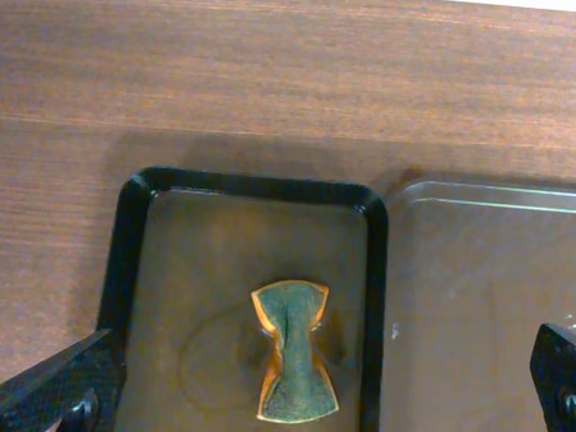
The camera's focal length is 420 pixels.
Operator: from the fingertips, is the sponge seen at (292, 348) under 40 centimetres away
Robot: yes
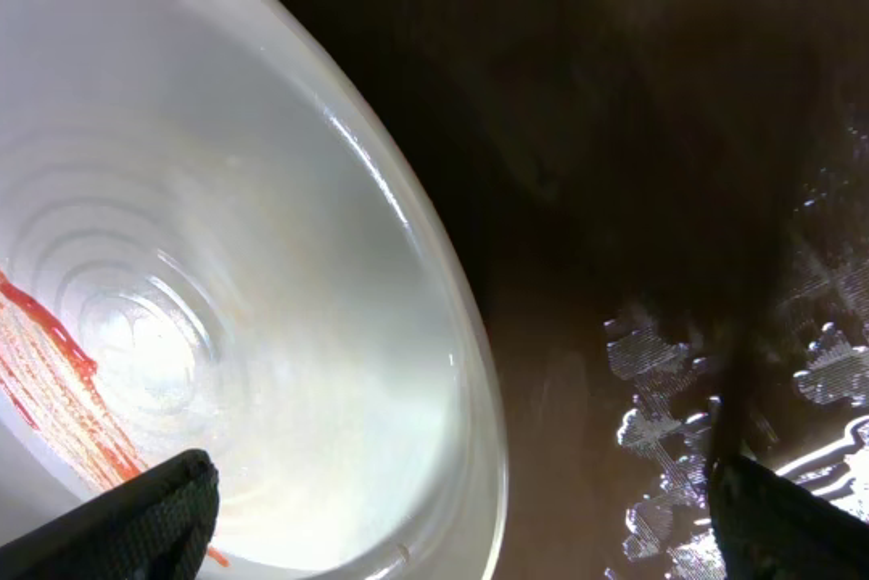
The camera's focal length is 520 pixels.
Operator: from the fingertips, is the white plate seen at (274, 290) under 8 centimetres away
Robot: yes
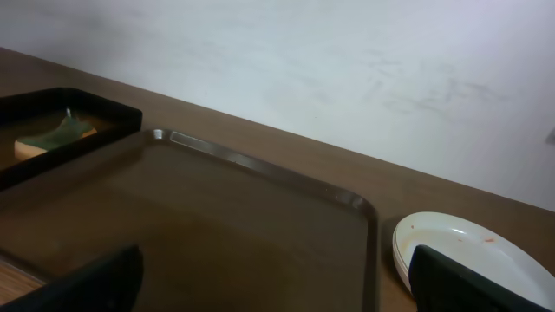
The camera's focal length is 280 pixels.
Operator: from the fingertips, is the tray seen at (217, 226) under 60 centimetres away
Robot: yes
